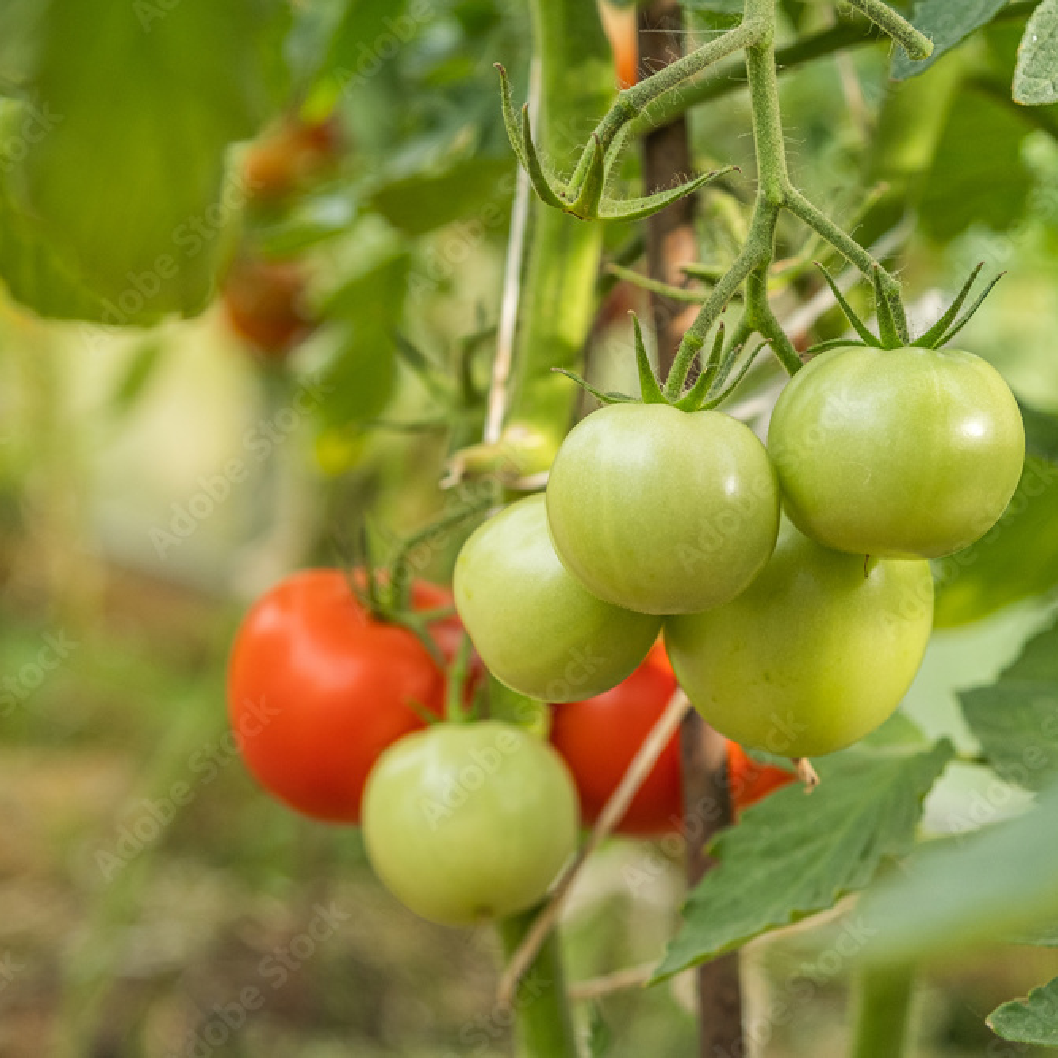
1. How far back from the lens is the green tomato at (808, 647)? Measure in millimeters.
426
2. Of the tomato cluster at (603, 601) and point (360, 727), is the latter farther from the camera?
yes
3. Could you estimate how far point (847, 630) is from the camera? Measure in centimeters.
43
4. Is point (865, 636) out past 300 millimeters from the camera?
yes
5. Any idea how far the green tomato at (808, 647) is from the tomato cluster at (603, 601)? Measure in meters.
0.05
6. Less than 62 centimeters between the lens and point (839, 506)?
yes
